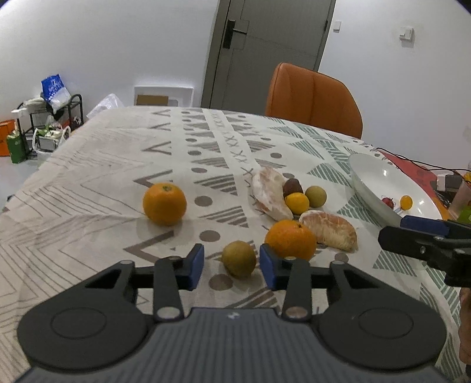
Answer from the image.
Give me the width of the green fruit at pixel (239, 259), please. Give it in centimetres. 2.5
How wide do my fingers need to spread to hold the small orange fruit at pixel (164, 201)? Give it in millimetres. 38
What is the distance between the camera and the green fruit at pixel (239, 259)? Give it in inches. 6.2
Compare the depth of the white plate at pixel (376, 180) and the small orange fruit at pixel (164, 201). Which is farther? white plate
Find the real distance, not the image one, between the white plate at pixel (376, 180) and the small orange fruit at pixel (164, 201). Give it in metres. 0.367
